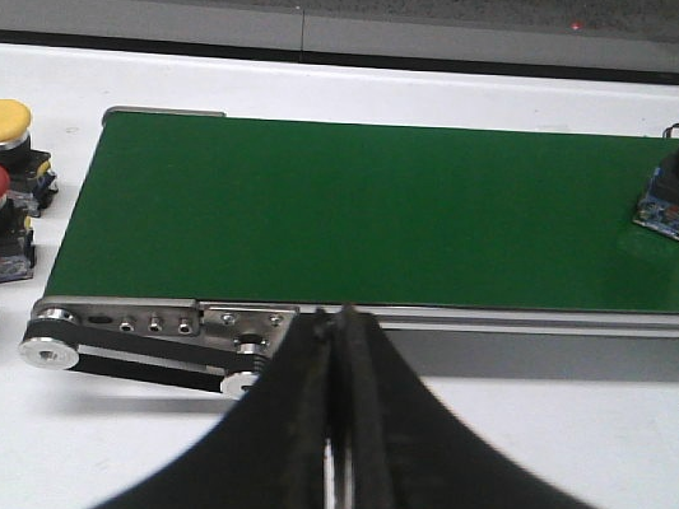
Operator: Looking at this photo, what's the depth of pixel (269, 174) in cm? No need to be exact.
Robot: about 38 cm
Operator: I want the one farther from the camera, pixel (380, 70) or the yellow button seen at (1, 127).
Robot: pixel (380, 70)
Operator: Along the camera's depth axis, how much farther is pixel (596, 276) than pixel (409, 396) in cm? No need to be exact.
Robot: about 27 cm
